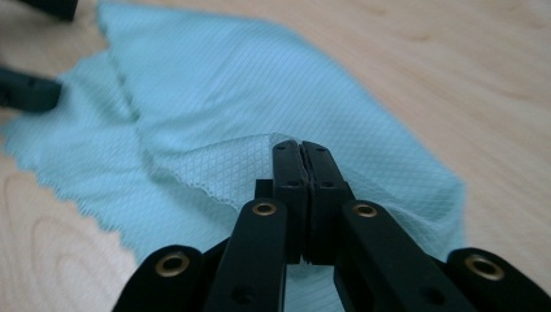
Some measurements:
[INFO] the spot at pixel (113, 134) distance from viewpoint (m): 0.138
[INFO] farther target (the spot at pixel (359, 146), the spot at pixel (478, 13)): spot at pixel (478, 13)
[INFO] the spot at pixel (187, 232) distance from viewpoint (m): 0.108
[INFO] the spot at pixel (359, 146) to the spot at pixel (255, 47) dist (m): 0.079
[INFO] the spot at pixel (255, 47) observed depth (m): 0.157
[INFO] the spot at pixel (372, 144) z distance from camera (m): 0.128
